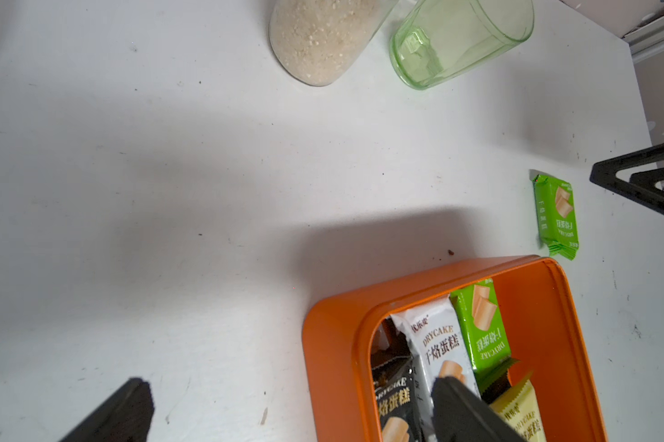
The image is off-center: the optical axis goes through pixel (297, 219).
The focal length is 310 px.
<question>Determine where the translucent green cup lies with respect to the gripper's fingertips, reporting x, y, z in millimetres with camera axes x forward, y left, z up.</question>
<answer>(102, -114, 170)</answer>
